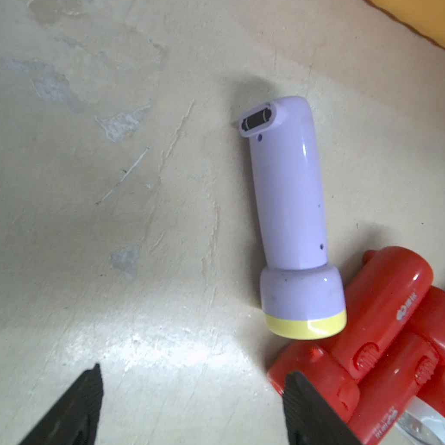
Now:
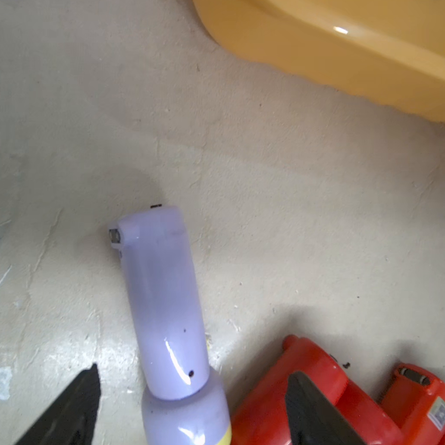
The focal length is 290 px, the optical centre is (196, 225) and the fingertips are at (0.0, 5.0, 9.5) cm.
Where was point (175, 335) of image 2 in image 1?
[310, 209]
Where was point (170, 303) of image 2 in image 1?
[307, 180]
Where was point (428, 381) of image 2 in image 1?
out of view
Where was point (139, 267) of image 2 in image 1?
[283, 144]
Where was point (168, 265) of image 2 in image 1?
[305, 145]
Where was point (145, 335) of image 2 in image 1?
[279, 211]
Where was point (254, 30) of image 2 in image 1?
out of view
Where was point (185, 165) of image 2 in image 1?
[295, 80]
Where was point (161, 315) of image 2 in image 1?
[298, 191]
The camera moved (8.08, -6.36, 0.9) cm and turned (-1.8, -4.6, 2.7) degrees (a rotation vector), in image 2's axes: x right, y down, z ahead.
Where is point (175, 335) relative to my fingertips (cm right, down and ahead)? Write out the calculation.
In image 1: (310, 209)
Lens distortion: small
Corrected for the turn = (310, 209) rotated by (1.8, 4.6, -2.7) degrees = (337, 193)
Shift in x = 337 − 175 = 162 px
Pixels from centre = 337 − 196 = 141 px
Depth = (focal length × move right − pixels from centre × move ahead) / shift = (290 × 8.08 − 141 × 0.9) / 162 = (2343.2 − 126.9) / 162 = 2216.3 / 162 = 13.7 cm
Right of the camera ≈ -1.0 cm
Down from the camera ≈ 4.8 cm
From the fingertips = (right, down, depth) − fingertips = (-1.0, 4.8, 13.7) − (0.0, 5.0, 9.5) = (-1.0, -0.2, 4.2) cm
Is that point where the fingertips would close? no
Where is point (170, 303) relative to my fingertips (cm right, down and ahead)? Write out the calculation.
In image 1: (307, 180)
Lens distortion: small
Corrected for the turn = (307, 180) rotated by (1.8, 4.6, -2.7) degrees = (333, 163)
Shift in x = 333 − 170 = 163 px
Pixels from centre = 333 − 196 = 137 px
Depth = (focal length × move right − pixels from centre × move ahead) / shift = (290 × 8.08 − 137 × 0.9) / 163 = (2343.2 − 123.3) / 163 = 2219.9 / 163 = 13.6 cm
Right of the camera ≈ -1.2 cm
Down from the camera ≈ 3.4 cm
From the fingertips = (right, down, depth) − fingertips = (-1.2, 3.4, 13.6) − (0.0, 5.0, 9.5) = (-1.2, -1.6, 4.1) cm
Is that point where the fingertips would close? no
